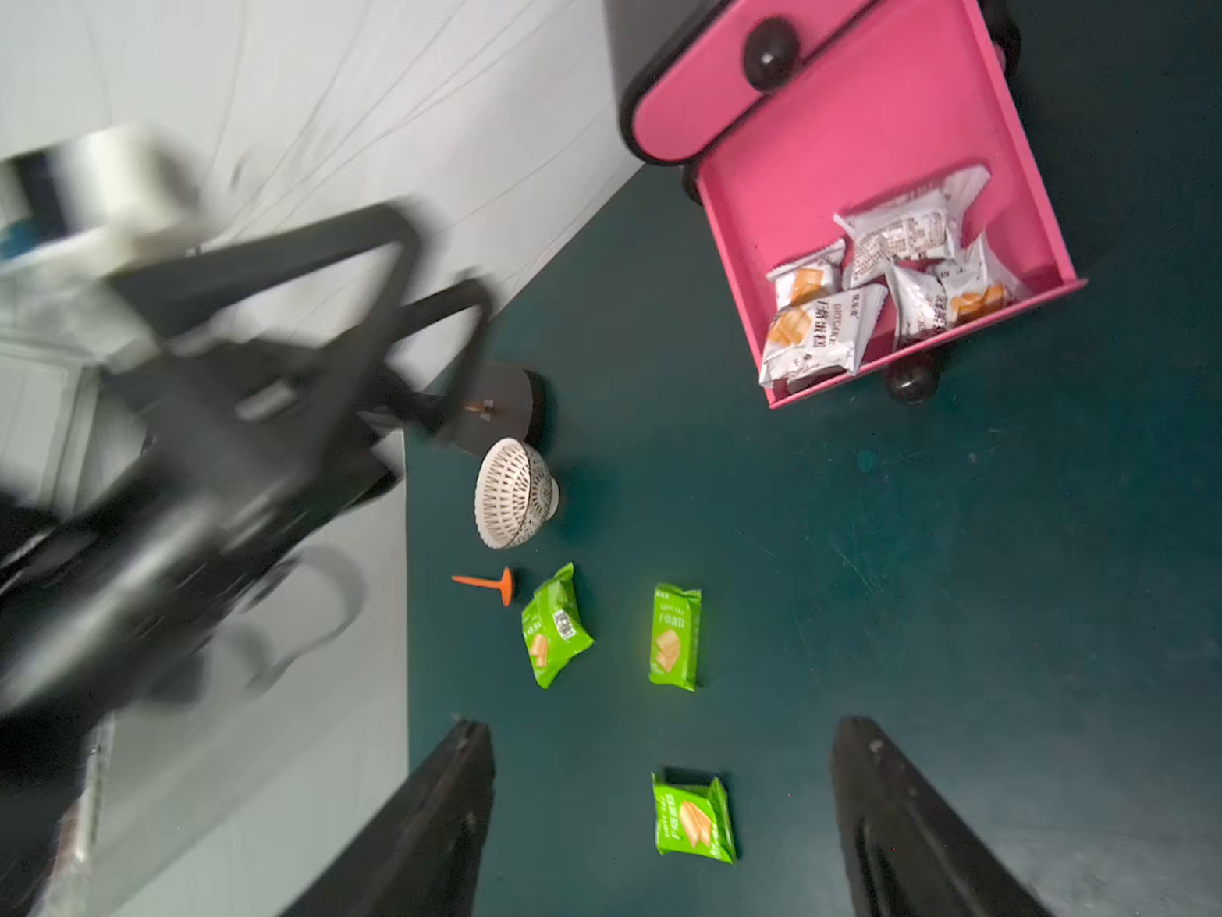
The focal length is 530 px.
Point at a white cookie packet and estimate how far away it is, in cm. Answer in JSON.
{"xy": [818, 336], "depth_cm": 32.0}
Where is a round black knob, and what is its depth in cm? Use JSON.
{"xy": [772, 50], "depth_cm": 27.4}
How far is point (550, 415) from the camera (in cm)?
61.2
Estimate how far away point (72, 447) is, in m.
0.64
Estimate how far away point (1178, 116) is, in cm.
27.6
